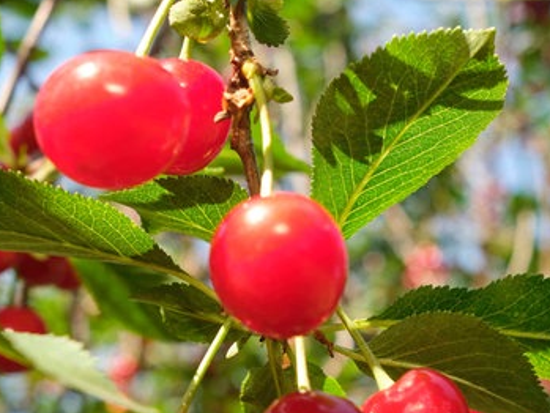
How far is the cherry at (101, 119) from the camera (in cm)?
24.8
